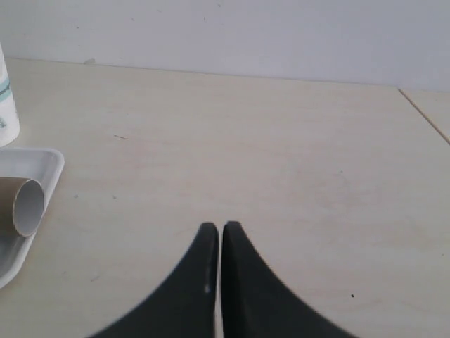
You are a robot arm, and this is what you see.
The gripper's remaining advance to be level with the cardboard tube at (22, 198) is 177 mm.
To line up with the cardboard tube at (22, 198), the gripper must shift left.
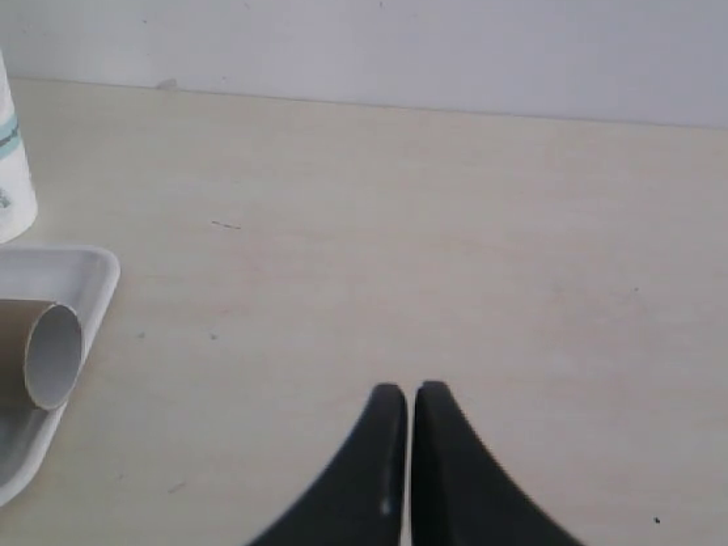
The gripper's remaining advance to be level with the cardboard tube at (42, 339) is 176 mm.
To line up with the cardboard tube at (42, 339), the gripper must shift left.
